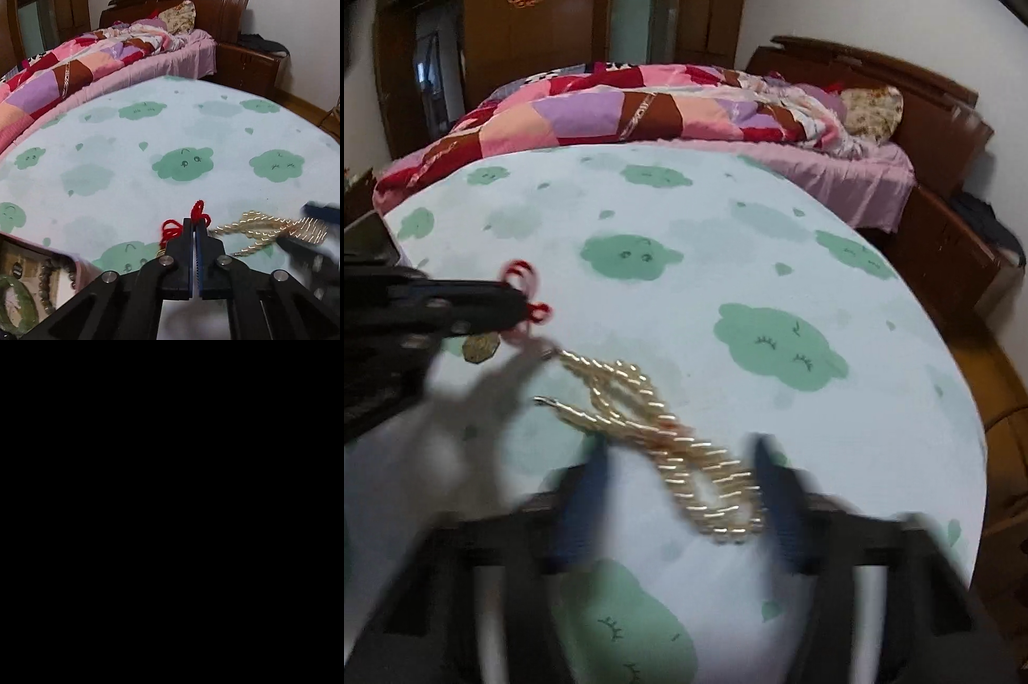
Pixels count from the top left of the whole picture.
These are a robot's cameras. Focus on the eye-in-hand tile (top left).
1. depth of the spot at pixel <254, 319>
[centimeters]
Around 4.0cm
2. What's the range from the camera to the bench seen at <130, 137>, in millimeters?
Around 226mm
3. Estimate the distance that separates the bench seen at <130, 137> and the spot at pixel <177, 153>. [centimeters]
Around 6.6cm
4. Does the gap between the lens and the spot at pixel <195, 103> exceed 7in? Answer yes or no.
Yes
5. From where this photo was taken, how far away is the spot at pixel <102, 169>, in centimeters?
Around 19.9cm
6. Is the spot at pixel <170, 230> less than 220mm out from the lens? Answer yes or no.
Yes
